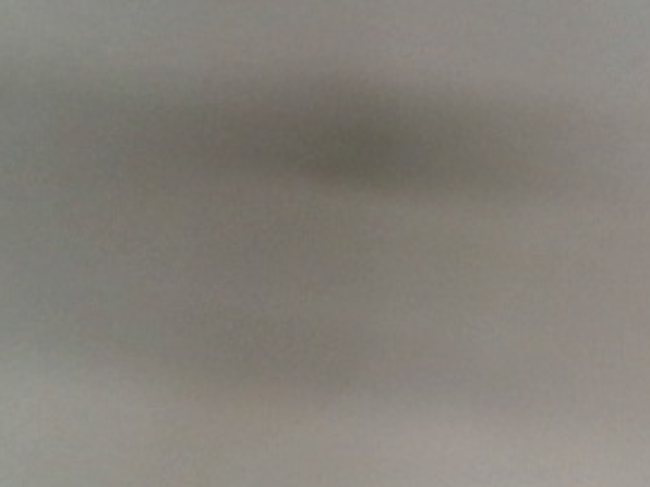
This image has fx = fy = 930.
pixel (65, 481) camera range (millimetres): 453
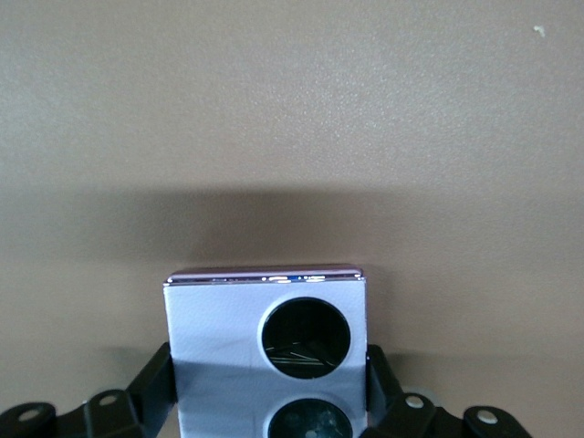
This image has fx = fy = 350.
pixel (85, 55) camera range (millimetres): 130
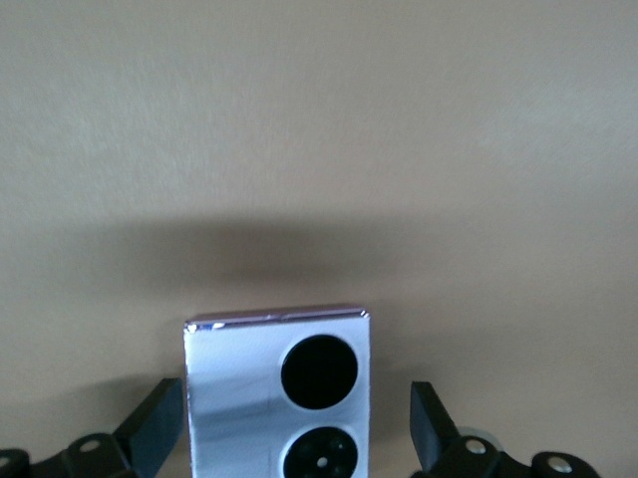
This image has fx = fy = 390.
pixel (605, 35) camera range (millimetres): 193
